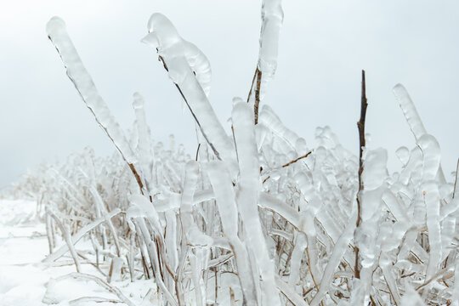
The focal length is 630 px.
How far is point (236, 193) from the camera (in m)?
0.909
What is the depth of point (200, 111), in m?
0.960
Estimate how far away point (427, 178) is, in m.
1.184
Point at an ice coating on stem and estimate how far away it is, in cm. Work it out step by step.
Position in the image: (189, 81)
Opposite edges: (156, 13), (235, 166)
Size in the image = sqrt((235 - 156)^2 + (166 - 13)^2) = 172 px
True size ≈ 26.2 cm
Depth = focal length * true size / size in the image = 630 * 26.2 / 172 = 96.0 cm
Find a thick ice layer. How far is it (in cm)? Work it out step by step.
Position in the image: (87, 87)
Opposite edges: (49, 20), (131, 161)
Size in the image = sqrt((131 - 49)^2 + (161 - 20)^2) = 163 px
True size ≈ 28.9 cm
Depth = focal length * true size / size in the image = 630 * 28.9 / 163 = 111.7 cm
